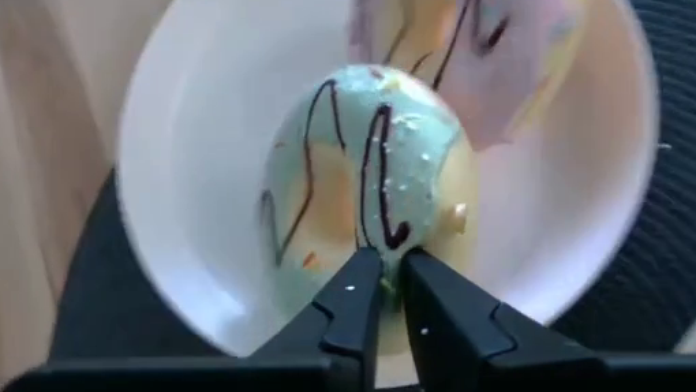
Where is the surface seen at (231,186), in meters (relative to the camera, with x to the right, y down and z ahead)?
(-0.048, -0.004, 0.185)

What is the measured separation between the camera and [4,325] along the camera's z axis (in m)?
0.202

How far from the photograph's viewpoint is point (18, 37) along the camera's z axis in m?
0.255

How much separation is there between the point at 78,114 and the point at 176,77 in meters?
0.073

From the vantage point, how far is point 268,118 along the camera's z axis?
0.192m

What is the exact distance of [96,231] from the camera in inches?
8.01

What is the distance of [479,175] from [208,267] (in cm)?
11.0

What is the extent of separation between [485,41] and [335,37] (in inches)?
3.32

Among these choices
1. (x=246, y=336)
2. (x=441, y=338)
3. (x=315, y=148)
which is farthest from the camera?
(x=246, y=336)

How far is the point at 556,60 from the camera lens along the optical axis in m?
0.126

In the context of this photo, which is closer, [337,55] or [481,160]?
[481,160]

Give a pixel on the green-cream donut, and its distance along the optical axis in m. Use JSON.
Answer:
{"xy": [367, 175], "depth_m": 0.109}

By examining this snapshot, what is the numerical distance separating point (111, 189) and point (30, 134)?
66mm

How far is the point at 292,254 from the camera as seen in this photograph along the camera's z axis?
128mm

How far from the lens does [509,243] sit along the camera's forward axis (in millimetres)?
155

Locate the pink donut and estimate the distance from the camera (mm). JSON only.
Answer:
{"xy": [470, 23], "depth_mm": 130}

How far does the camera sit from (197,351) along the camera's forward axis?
176mm

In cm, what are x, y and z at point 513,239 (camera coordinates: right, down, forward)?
(5.8, 1.5, 15.5)

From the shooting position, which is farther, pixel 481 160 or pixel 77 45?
pixel 77 45
